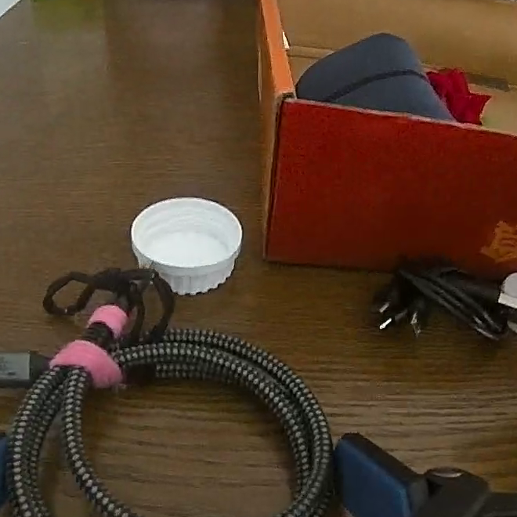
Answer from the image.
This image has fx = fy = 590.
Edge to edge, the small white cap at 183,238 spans 4 cm.
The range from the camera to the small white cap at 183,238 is 22 cm.
